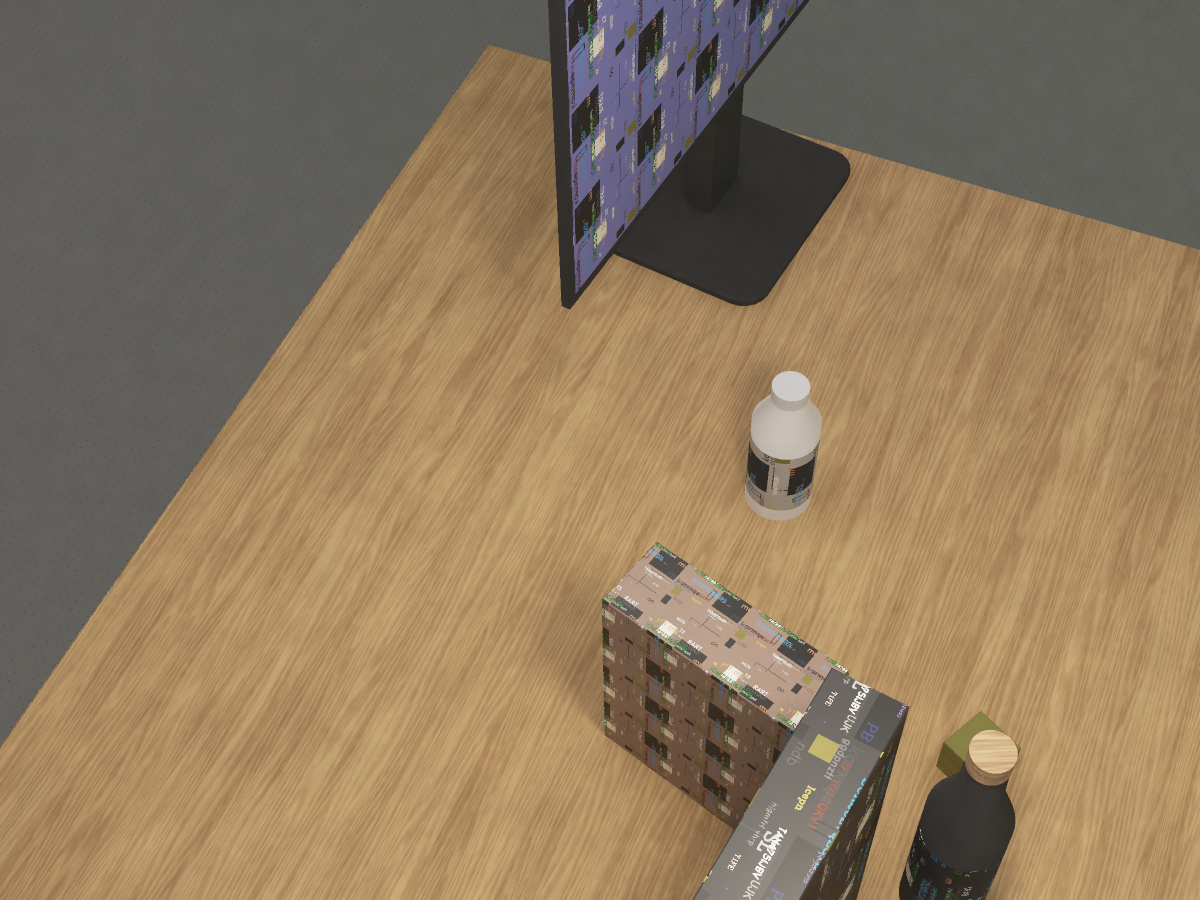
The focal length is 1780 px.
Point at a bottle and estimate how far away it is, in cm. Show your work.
Location: (964, 826)
Endpoints: (924, 807), (1011, 835)
Apparent size = √((1011 - 924)² + (835 - 807)²) = 91 px
True size ≈ 5.8 cm
Distance = focal length × true size / apparent size = 1780 × 5.8 / 91 = 113.5 cm
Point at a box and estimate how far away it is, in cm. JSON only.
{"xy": [702, 681], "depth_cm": 118.8}
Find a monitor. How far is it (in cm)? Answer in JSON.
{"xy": [648, 125], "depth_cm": 141.4}
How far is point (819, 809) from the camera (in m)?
1.006
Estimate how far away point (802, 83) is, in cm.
314.6
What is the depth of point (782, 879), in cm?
98.2
